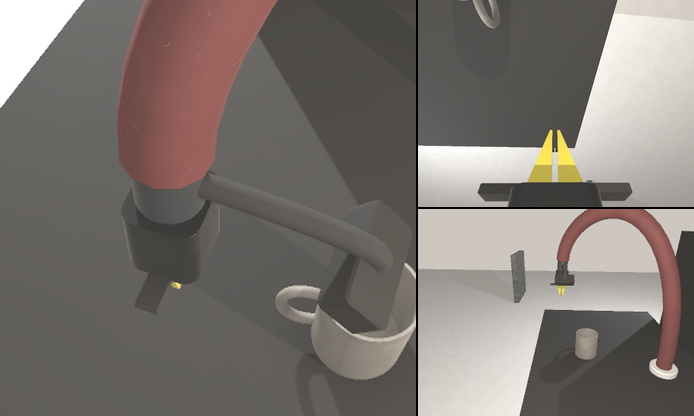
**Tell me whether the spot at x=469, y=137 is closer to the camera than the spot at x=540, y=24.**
no

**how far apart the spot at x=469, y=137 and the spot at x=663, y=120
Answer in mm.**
1566

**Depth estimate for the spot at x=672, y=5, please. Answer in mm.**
795

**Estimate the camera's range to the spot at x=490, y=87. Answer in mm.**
333

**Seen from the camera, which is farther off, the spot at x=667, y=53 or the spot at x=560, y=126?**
spot at x=667, y=53

